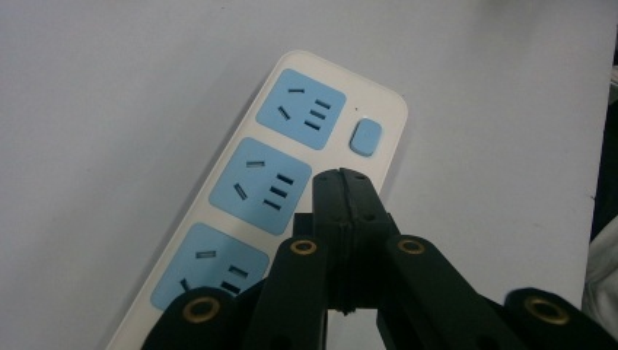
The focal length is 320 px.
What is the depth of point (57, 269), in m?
0.142
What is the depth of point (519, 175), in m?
0.188
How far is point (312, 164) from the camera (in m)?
0.143
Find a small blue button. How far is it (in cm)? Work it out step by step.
Position in the image: (366, 136)
Edge pixels: (354, 132), (378, 144)
Span in pixels = √((378 − 354)² + (144 − 132)²) = 27 px
Real span ≈ 1.2 cm
Depth = focal length × real span / span in pixels = 320 × 1.2 / 27 = 14.2 cm
